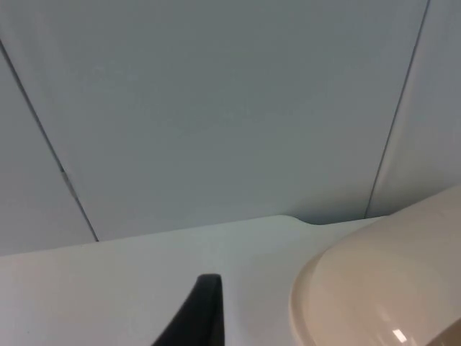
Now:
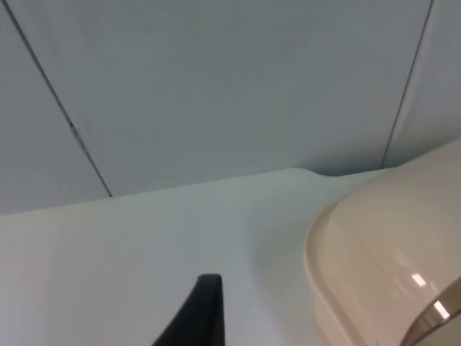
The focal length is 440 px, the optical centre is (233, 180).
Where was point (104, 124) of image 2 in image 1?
[94, 170]
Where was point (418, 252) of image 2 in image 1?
[400, 308]
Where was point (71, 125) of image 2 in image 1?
[62, 170]
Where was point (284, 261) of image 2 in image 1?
[270, 310]
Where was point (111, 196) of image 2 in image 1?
[97, 240]
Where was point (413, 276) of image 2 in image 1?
[395, 332]
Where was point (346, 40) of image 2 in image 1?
[331, 97]
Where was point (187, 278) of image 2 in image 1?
hidden
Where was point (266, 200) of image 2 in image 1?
[253, 247]
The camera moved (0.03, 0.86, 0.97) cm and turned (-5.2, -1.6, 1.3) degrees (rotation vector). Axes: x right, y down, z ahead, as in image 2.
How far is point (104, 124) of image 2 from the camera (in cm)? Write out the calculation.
In image 1: (94, 170)
Lens distortion: small
With the camera's turn undone = (94, 170) rotated by (5.2, 1.6, -1.3) degrees = (106, 133)
Parallax in y = 133 - 124 = 9 px, too small to triangulate
Depth by eye ≈ 51.0 cm
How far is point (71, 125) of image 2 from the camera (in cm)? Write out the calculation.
In image 1: (62, 170)
Lens distortion: small
With the camera's turn undone = (62, 170) rotated by (5.2, 1.6, -1.3) degrees = (74, 134)
Parallax in y = 134 - 125 = 9 px, too small to triangulate
Depth by eye ≈ 50.8 cm
